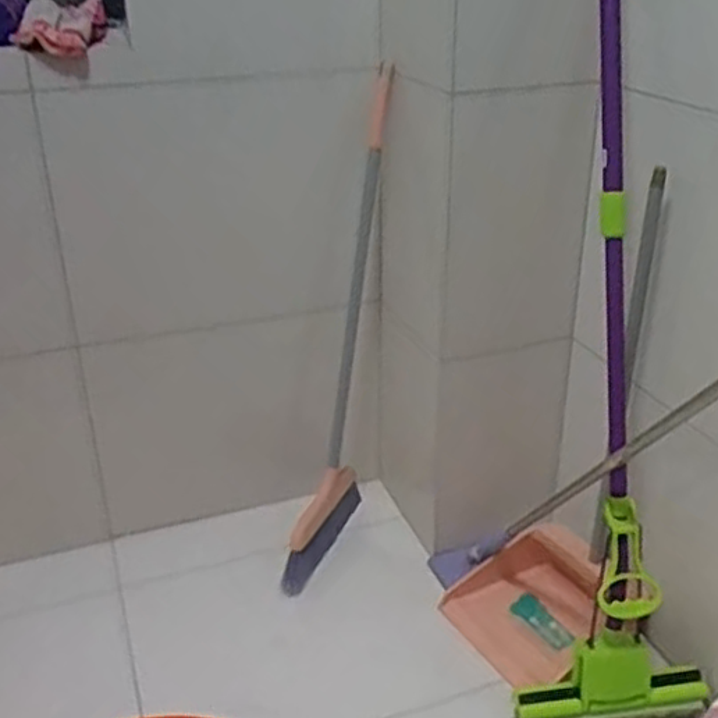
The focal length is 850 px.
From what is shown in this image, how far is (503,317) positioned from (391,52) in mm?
530

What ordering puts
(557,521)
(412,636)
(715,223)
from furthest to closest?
(557,521), (412,636), (715,223)

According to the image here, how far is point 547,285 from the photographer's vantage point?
142.5 cm

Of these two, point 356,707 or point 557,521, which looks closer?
point 356,707

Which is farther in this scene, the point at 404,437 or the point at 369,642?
the point at 404,437

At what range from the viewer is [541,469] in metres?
1.529

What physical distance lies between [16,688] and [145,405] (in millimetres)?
554

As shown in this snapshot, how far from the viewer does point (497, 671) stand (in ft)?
4.162

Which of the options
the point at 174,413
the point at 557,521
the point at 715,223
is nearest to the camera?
the point at 715,223

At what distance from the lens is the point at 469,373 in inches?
57.25

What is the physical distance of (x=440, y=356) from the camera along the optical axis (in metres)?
1.436

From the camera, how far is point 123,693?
56.02 inches

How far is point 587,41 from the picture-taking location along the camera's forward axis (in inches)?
50.17

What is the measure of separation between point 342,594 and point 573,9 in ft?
3.348

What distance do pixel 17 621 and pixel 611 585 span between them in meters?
1.014

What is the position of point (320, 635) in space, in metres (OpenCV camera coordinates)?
(-0.064, 0.462, 1.423)

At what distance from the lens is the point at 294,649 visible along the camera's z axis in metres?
1.411

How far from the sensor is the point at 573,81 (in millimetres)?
1304

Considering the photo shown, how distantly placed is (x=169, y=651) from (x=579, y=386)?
83.9cm

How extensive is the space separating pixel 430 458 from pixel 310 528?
9.60 inches

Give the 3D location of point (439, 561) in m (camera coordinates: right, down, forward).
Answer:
(0.142, 0.359, 1.512)

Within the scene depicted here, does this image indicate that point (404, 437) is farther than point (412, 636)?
Yes

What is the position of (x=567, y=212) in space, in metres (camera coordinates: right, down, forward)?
(0.341, -0.241, 1.386)
